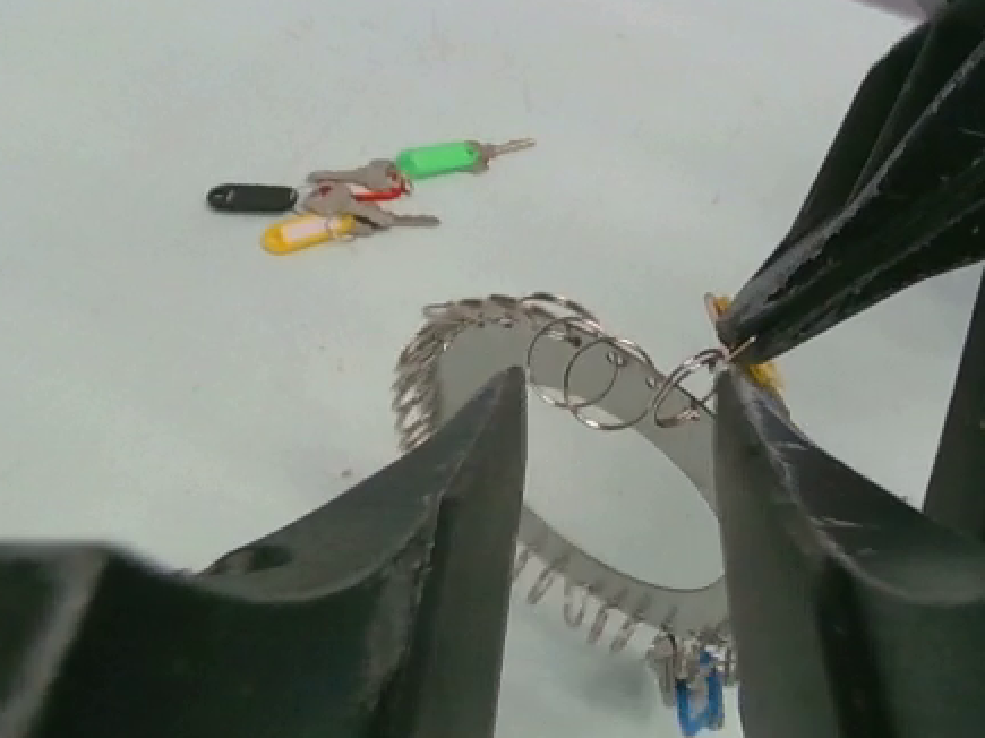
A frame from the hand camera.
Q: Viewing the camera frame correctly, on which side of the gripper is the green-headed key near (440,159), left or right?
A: Left.
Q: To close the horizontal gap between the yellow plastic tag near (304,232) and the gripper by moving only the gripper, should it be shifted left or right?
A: Left.
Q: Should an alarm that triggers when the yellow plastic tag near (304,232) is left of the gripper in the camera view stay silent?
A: No.
